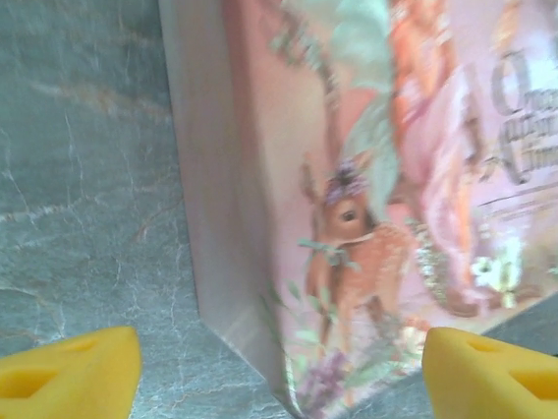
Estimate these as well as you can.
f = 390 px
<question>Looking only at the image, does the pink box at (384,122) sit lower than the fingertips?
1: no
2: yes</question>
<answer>1</answer>
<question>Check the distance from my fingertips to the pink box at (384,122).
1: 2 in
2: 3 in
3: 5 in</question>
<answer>2</answer>
